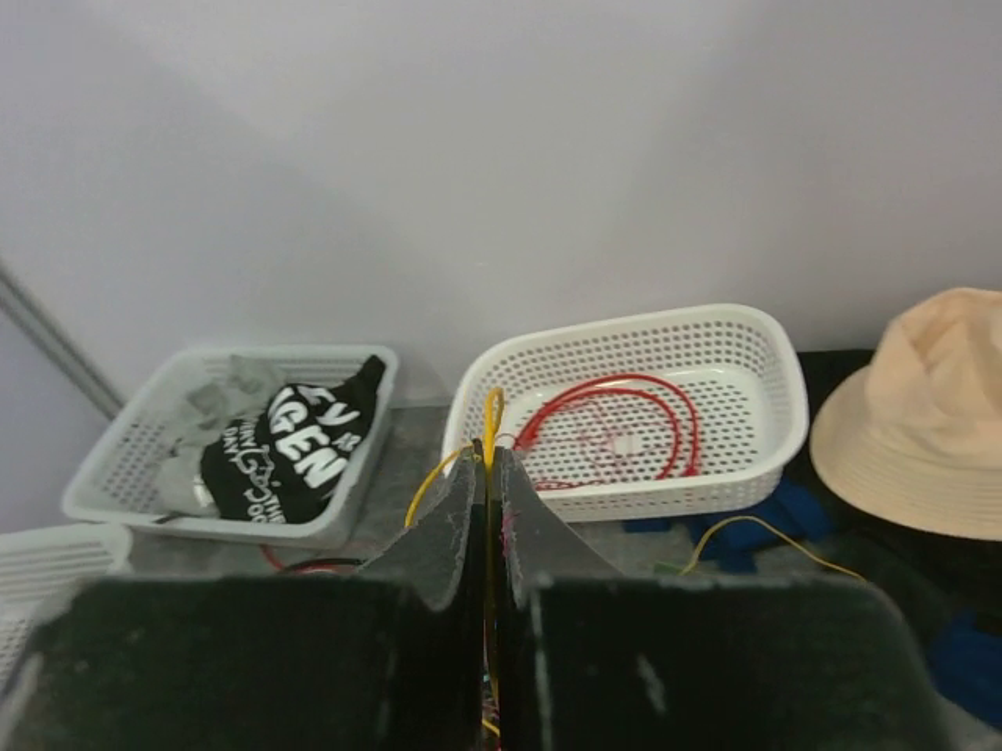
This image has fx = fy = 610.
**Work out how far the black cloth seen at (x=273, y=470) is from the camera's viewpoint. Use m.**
0.642

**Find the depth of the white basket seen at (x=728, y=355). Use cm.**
69.4

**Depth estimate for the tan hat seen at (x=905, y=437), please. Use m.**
0.494

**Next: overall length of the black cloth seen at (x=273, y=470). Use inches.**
8.0

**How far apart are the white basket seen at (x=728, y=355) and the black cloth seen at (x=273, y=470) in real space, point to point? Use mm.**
516

